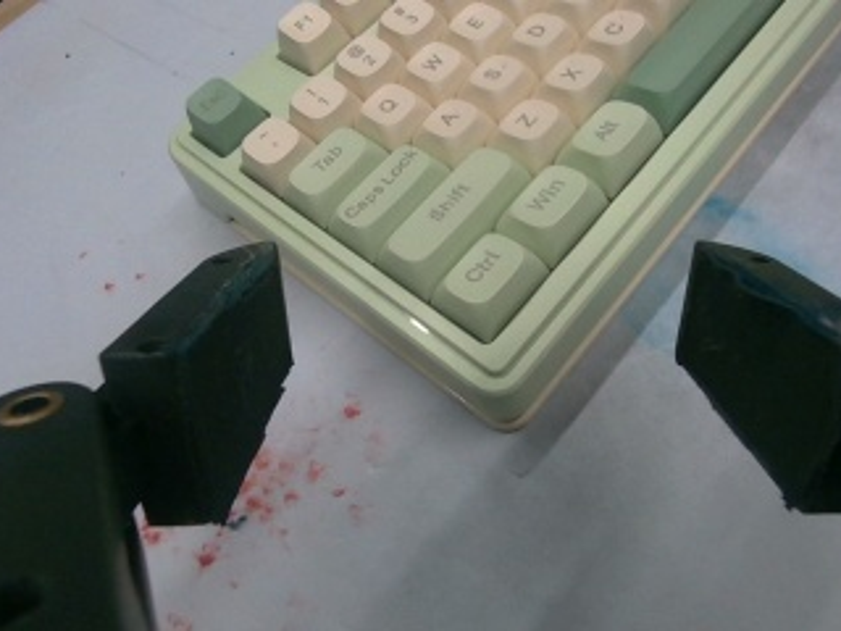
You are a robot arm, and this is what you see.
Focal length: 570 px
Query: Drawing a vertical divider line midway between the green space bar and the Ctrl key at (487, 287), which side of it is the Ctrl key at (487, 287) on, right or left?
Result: left
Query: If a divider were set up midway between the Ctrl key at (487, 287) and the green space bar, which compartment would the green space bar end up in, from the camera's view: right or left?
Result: right
